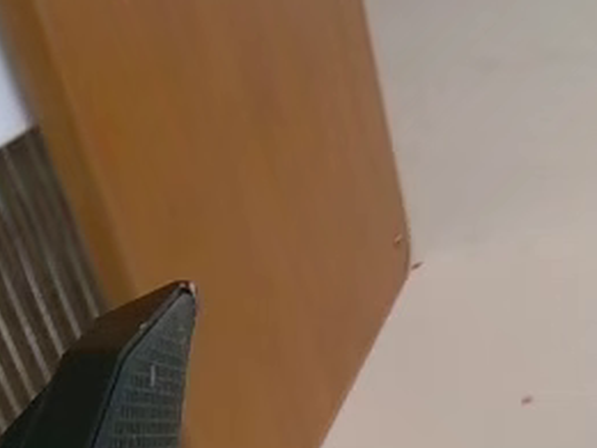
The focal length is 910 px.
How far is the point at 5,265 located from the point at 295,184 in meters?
0.09

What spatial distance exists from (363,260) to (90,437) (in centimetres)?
24.0

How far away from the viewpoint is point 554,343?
0.29m

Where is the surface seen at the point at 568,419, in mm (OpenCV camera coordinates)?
(79, 57, 258)

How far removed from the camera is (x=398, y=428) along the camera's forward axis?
27.4 cm

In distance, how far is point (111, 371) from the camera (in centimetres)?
8.6

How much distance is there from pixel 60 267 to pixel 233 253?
0.05 meters

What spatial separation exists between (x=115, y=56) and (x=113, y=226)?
36 mm

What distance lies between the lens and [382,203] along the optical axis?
33.3 cm

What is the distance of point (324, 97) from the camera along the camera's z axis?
29.5 cm

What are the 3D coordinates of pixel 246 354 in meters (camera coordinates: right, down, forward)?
(-0.013, 0.035, 0.241)

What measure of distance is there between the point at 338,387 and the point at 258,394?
51 millimetres

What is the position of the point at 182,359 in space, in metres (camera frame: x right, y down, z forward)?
(-0.013, 0.016, 0.107)

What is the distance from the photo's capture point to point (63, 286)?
212 mm

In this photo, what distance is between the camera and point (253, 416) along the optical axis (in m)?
0.24

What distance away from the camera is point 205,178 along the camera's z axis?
0.23m

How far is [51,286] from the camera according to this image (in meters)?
0.21

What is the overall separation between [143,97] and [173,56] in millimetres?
17
